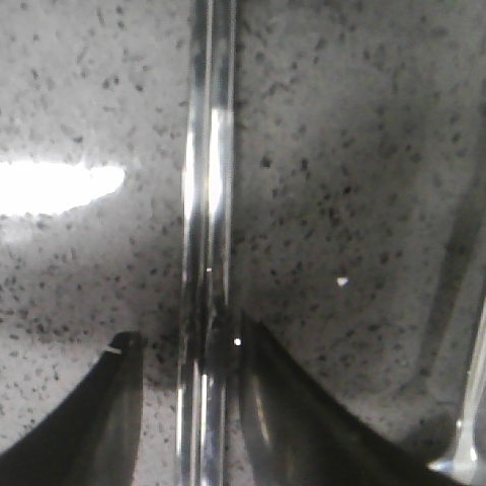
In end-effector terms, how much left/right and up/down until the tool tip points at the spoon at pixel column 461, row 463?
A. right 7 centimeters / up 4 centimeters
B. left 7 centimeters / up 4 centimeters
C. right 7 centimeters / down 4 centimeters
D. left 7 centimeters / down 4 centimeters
C
